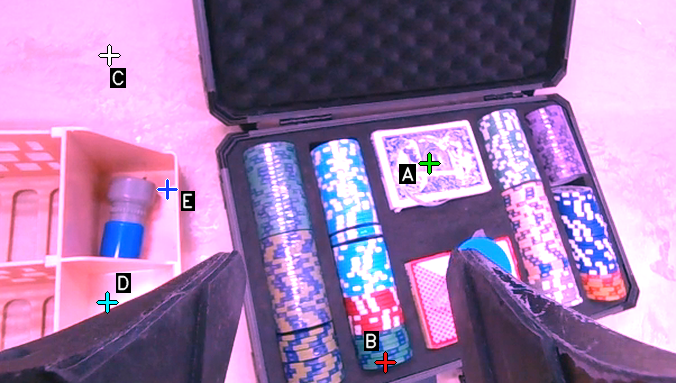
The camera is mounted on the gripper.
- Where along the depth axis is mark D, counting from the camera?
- 344 mm.
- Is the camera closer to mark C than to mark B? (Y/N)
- N.
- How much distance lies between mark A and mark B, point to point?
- 157 mm.
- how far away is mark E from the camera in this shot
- 388 mm.
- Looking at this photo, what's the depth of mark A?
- 389 mm.
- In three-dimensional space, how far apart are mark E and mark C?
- 131 mm.
